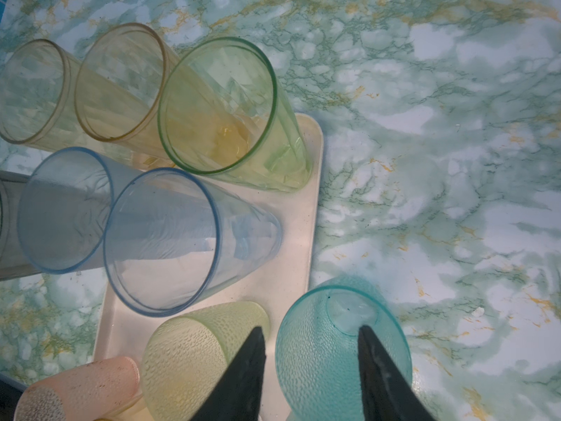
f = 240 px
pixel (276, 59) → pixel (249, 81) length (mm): 156
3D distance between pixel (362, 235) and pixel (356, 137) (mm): 104
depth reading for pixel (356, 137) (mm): 258
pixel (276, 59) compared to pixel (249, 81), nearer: pixel (249, 81)
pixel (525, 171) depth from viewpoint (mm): 202
